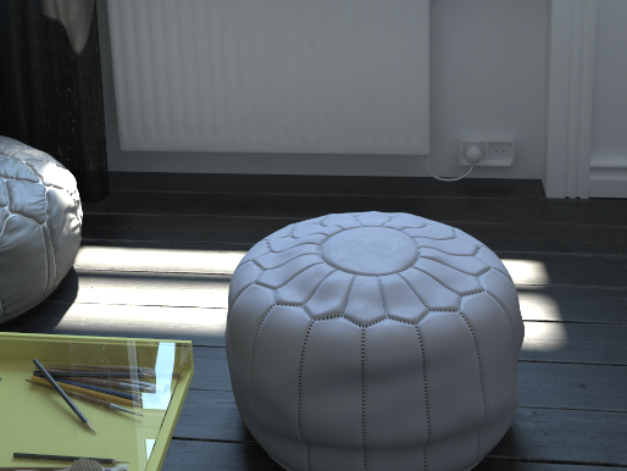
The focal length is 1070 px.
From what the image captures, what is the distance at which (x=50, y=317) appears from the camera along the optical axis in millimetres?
2776

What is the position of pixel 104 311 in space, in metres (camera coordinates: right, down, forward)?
(-0.54, 0.19, 2.80)

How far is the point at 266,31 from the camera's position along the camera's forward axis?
10.6 feet

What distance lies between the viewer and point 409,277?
2.15 metres

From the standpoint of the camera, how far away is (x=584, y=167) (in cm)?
329

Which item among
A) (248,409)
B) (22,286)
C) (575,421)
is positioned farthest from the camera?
(22,286)

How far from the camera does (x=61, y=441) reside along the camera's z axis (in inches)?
439

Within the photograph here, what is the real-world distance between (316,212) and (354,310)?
4.04 feet

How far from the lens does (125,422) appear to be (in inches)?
437

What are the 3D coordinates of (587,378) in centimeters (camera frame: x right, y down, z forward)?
(60, 30, 251)

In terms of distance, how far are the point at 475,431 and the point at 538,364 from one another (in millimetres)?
481

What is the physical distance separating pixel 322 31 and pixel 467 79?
0.48m

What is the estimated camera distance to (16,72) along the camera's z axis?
3.17 metres

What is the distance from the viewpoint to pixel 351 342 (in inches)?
79.9

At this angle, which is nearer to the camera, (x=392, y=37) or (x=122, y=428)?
(x=392, y=37)

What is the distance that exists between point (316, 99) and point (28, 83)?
889 mm

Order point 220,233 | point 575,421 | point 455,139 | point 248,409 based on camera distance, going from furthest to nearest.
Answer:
point 455,139 → point 220,233 → point 575,421 → point 248,409

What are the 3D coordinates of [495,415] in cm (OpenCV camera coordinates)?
(34, 33, 215)

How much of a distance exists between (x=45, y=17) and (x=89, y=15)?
5.6 inches

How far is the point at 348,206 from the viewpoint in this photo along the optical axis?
332cm

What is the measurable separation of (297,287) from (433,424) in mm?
352

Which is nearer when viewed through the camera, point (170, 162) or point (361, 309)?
point (361, 309)

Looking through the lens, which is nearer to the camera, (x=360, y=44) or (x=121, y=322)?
(x=121, y=322)
